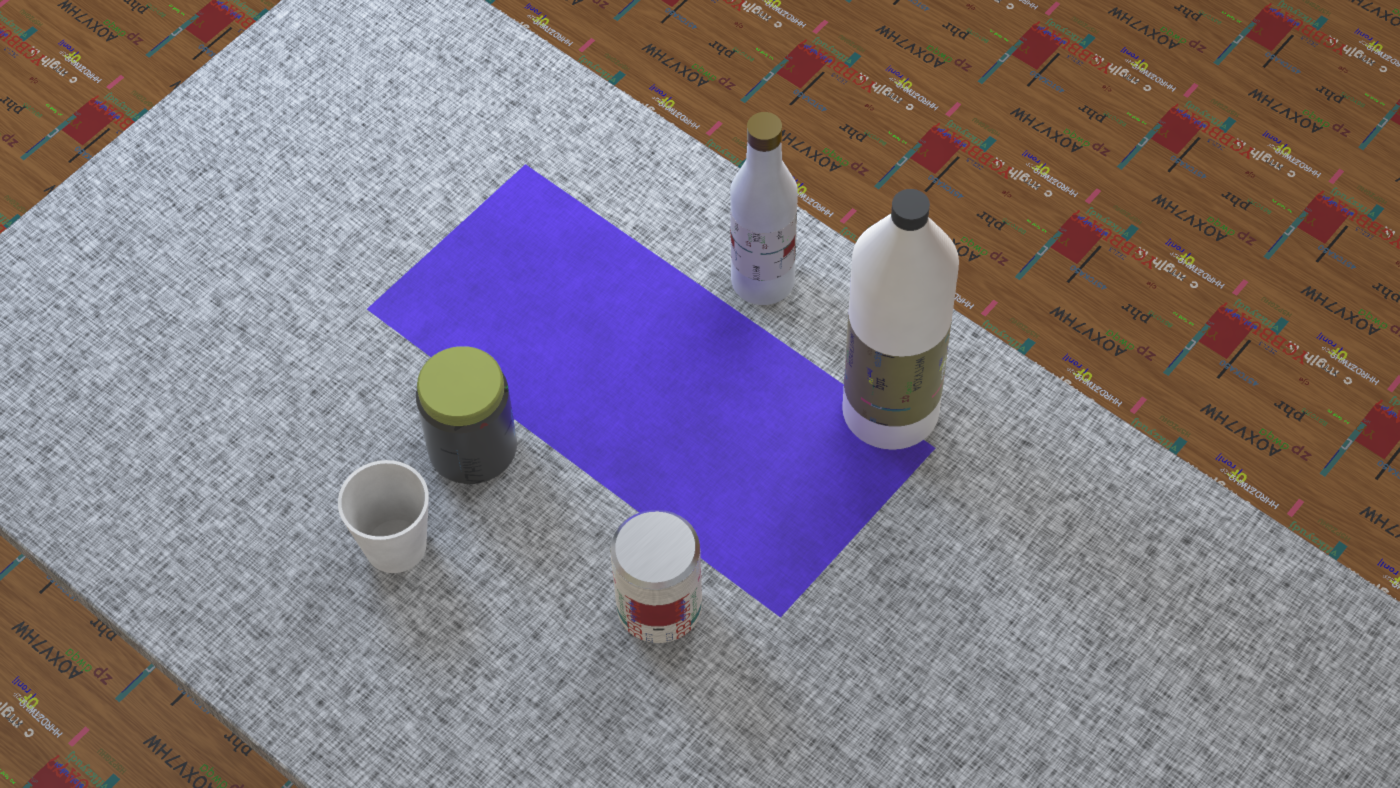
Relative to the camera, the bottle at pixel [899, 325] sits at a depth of 1.95 m.
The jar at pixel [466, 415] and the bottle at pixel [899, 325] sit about 0.38 m from each other.
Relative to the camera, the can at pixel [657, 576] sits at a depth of 1.93 m.
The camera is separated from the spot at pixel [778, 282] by 2.18 m.
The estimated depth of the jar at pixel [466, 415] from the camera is 2.01 m.
